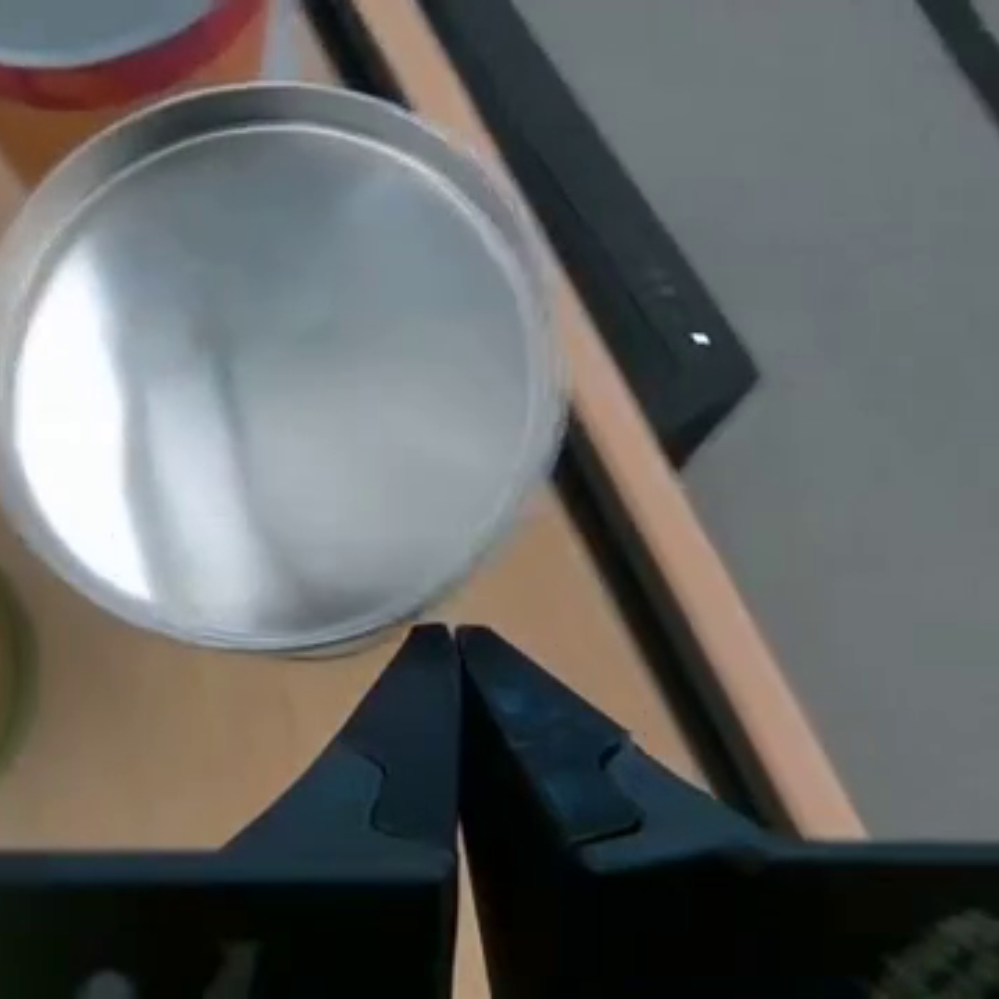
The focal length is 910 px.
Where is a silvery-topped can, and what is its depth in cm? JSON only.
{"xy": [270, 376], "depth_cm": 11.1}
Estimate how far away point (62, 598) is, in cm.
20.3
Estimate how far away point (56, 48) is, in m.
0.133
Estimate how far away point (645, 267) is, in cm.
65.0
